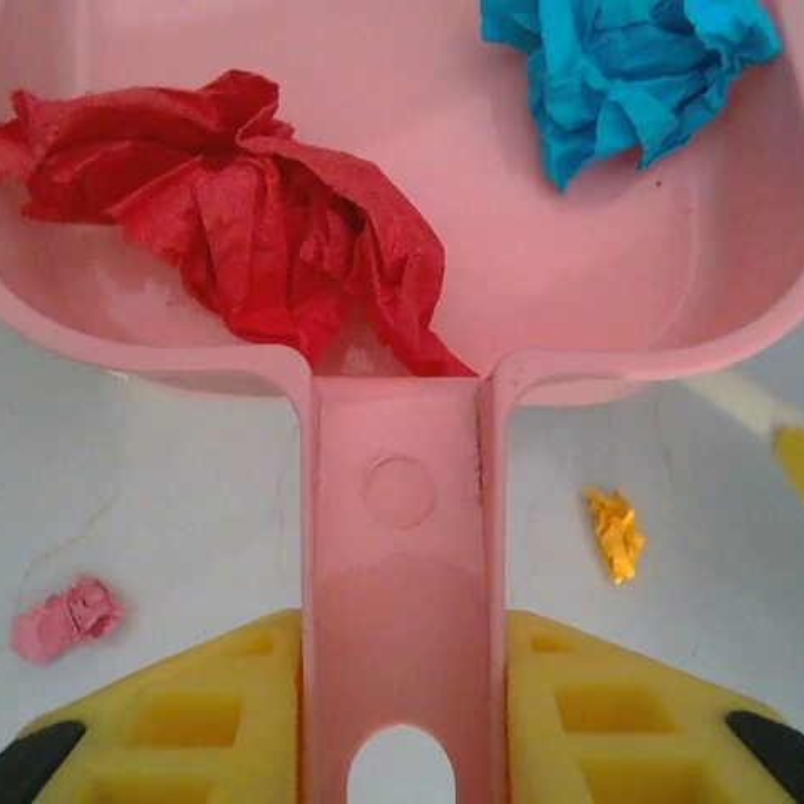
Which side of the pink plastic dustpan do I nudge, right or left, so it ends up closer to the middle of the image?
right
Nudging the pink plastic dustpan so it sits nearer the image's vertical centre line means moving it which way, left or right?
left
